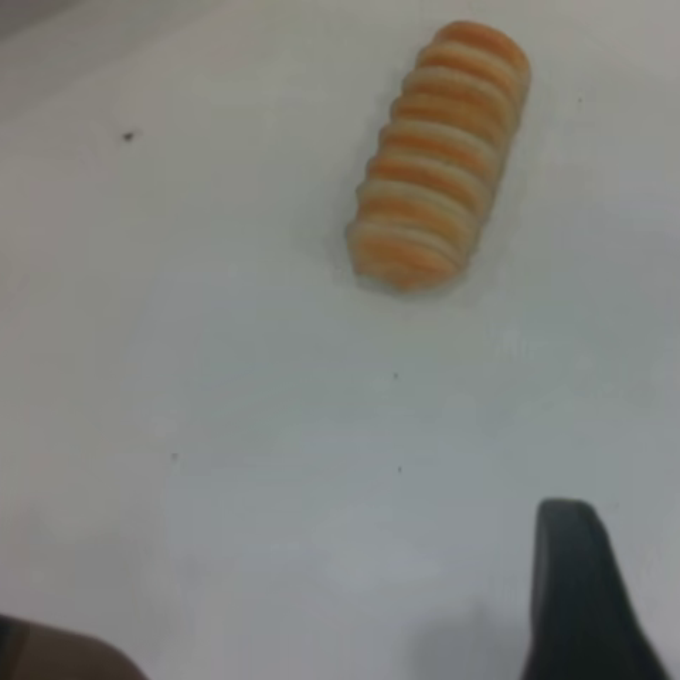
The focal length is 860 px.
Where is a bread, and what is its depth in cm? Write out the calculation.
Pixel: (428, 190)
Edges: (391, 285), (489, 28)
Size in the image = sqrt((489 - 391)**2 + (285 - 28)**2) = 275 px
Real size ~ 13.9 cm
Distance from the camera = focal length * real size / size in the image = 860 * 13.9 / 275 = 43.5 cm
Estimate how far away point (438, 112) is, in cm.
41.5
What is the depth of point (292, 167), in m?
0.45
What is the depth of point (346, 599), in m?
0.39
